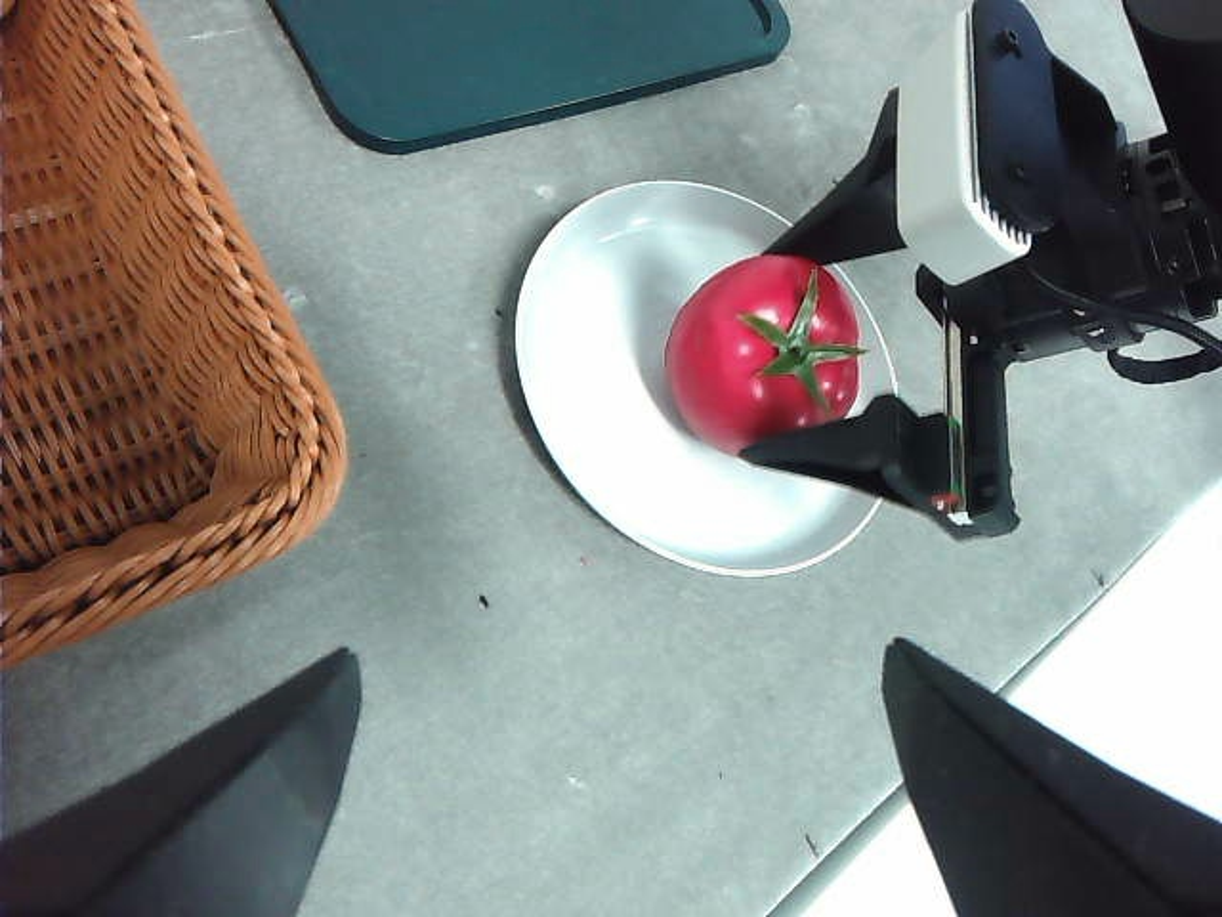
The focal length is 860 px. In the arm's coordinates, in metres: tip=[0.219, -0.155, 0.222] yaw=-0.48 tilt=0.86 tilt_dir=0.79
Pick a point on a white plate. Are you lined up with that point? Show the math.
White plate: pixel (592, 344)
Spot straight below the gripper: (430, 795)
Gap right in the picture ≈ 0.049 m
Gap up in the picture ≈ 0.183 m
Picture right, in the arm's axes = (cos(yaw), sin(yaw)) = (cos(-0.48), sin(-0.48)) = (0.887, -0.462)
Picture up, in the arm's axes = (-sin(yaw), cos(yaw)) = (0.462, 0.887)
Move = gap right · picture right + gap up · picture up = 0.049 · (0.887, -0.462) + 0.183 · (0.462, 0.887) = (0.128, 0.140) m
New position = tip + move = (0.219, -0.155) + (0.128, 0.140) = (0.347, -0.015) m
Length of the move = √(0.128² + 0.140²) = 0.190 m
Lined up (within 0.02 m)? 0.190 ≥ 0.02, so no
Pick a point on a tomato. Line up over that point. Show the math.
Tomato: pixel (764, 356)
Spot straight below the gripper: (430, 795)
Gap right in the picture ≈ 0.103 m
Gap up in the picture ≈ 0.155 m
Picture right, in the arm's axes = (cos(yaw), sin(yaw)) = (cos(-0.48), sin(-0.48)) = (0.887, -0.462)
Picture up, in the arm's axes = (-sin(yaw), cos(yaw)) = (0.462, 0.887)
Move = gap right · picture right + gap up · picture up = 0.103 · (0.887, -0.462) + 0.155 · (0.462, 0.887) = (0.163, 0.090) m
New position = tip + move = (0.219, -0.155) + (0.163, 0.090) = (0.382, -0.065) m
Length of the move = √(0.163² + 0.090²) = 0.186 m
Lined up before the move (within 0.02 m)? 0.186 ≥ 0.02, so no
